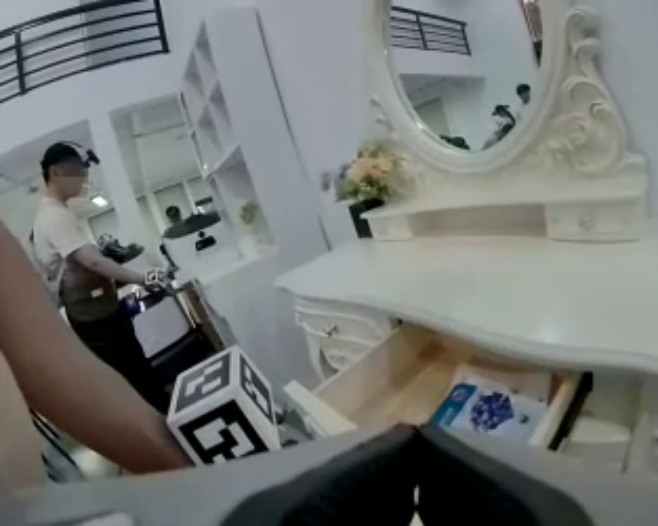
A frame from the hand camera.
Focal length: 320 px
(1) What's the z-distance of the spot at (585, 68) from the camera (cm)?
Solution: I'd say 42.0 centimeters.
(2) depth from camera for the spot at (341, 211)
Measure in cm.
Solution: Estimated at 144.3 centimeters.
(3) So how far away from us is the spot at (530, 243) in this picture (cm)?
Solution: 54.8 centimeters or so.
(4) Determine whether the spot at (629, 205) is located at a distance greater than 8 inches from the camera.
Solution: Yes
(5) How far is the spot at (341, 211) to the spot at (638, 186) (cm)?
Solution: They're about 117.1 centimeters apart.
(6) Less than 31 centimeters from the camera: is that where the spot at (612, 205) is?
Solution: No
